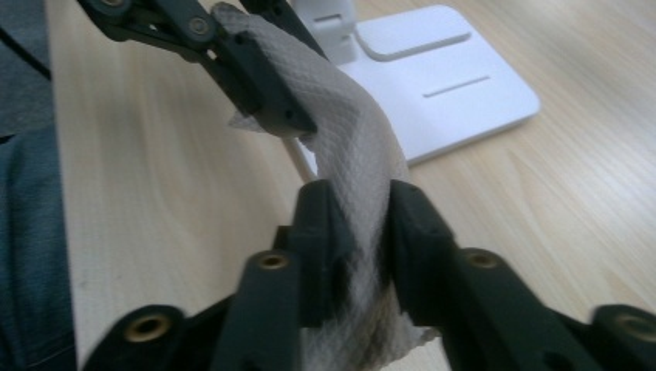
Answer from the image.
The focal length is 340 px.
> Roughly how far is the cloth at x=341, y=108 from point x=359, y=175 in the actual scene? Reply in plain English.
Measured point to point, the cloth at x=341, y=108 and point x=359, y=175 are 0.019 meters apart.
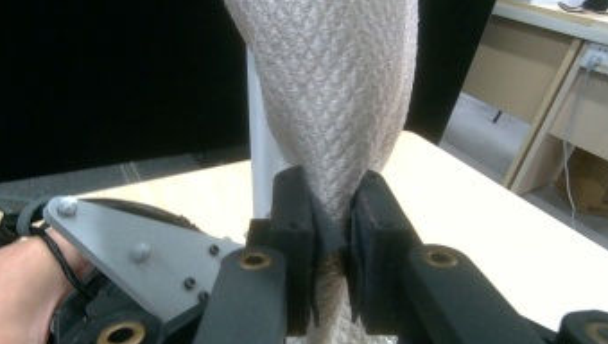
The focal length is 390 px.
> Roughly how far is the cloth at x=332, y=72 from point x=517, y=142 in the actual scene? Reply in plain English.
Measured point to point, the cloth at x=332, y=72 and point x=517, y=142 are 2.518 meters apart.
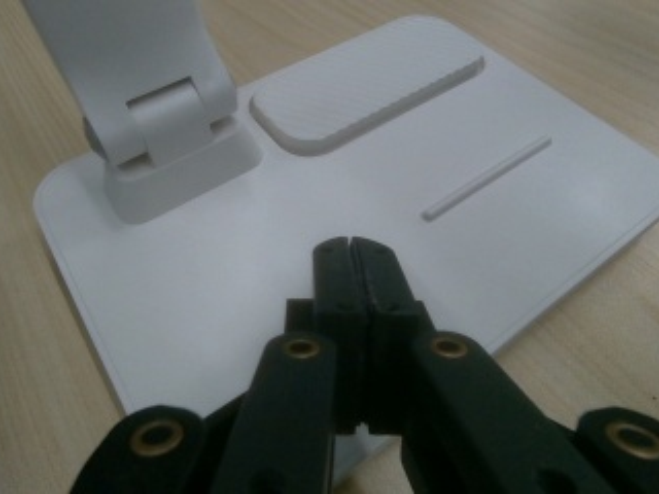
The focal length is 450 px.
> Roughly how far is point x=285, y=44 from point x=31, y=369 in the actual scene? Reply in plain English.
Measured point to point, point x=285, y=44 and point x=31, y=369 are 0.173 meters apart.
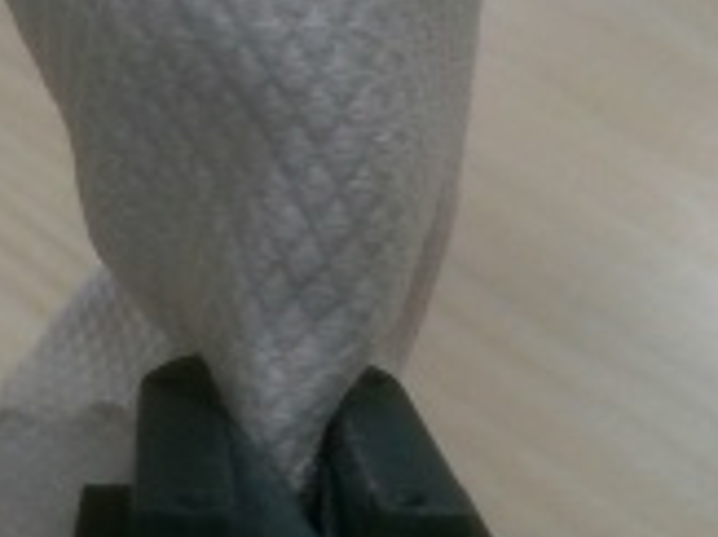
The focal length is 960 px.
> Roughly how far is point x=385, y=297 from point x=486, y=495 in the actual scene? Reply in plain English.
Measured point to point, point x=385, y=297 and point x=486, y=495 are 0.107 meters apart.
